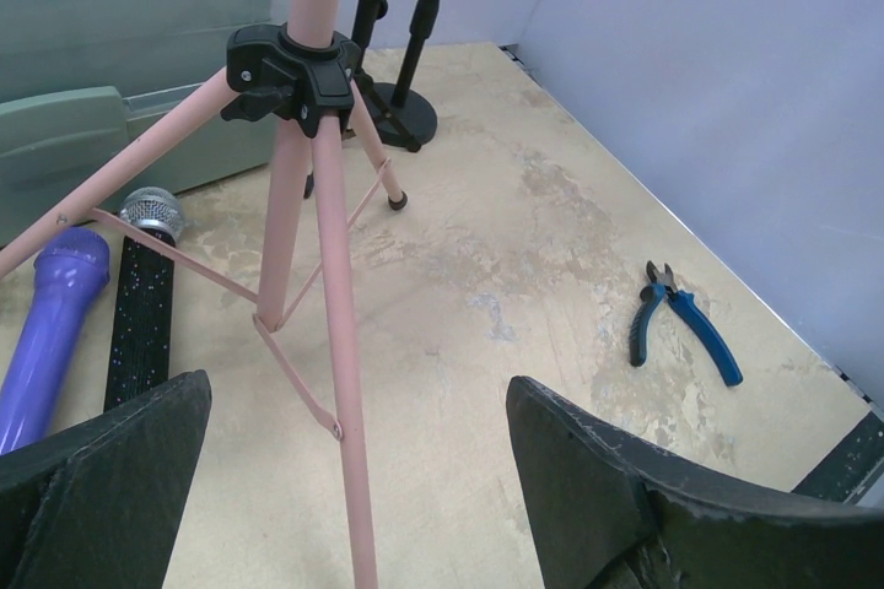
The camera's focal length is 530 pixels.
Is the purple microphone at (71, 264) most distant from the right or left edge of the photo?
right
As seen from the camera, a string stretched from the gripper to the pink pole at (205, 103) would run in which direction, left or right?
left
From the camera's view, can you rule out the pink pole at (205, 103) being to the left of the purple microphone at (71, 264)?
yes
If the image were displayed upside down on a monitor, which of the pink pole at (205, 103) or the black silver-headed microphone at (150, 209) would a viewer see further down the screen?
the pink pole
If the wrist turned the camera away from the black silver-headed microphone at (150, 209), would it be turning right or left?
right
